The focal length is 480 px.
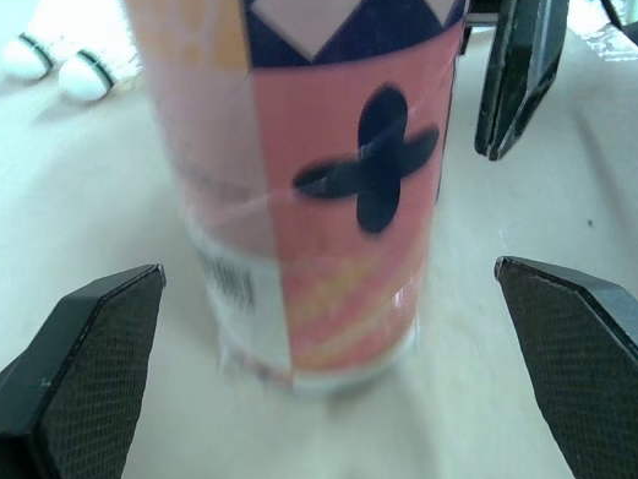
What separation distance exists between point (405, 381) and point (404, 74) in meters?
0.083

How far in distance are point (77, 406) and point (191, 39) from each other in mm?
56

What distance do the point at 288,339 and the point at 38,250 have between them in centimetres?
11.6

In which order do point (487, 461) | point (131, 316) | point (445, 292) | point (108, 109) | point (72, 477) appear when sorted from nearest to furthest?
point (72, 477)
point (131, 316)
point (487, 461)
point (445, 292)
point (108, 109)

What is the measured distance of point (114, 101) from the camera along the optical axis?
0.851 feet

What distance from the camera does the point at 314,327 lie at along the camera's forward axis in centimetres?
11.5

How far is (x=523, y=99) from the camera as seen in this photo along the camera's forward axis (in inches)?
5.11

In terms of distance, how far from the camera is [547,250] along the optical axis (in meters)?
0.159

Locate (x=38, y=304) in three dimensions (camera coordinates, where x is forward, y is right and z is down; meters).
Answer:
(0.156, -0.095, 0.022)

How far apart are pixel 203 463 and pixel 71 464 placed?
2.30 inches

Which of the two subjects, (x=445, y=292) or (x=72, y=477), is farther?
(x=445, y=292)

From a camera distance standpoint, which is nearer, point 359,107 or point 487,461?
point 359,107

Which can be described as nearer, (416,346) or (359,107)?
(359,107)

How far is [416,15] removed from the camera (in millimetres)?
74

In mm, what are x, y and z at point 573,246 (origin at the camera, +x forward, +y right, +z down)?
(160, 85, 2)

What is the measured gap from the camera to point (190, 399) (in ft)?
0.418

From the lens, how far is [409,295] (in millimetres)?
128

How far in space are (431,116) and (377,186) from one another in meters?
0.016

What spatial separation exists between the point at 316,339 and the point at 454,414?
0.040 meters

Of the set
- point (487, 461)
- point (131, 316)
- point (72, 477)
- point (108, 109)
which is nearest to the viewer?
point (72, 477)

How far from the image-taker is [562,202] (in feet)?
0.578

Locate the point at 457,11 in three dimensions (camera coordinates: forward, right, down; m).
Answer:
(0.080, 0.023, -0.039)

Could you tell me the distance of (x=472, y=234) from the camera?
167 millimetres
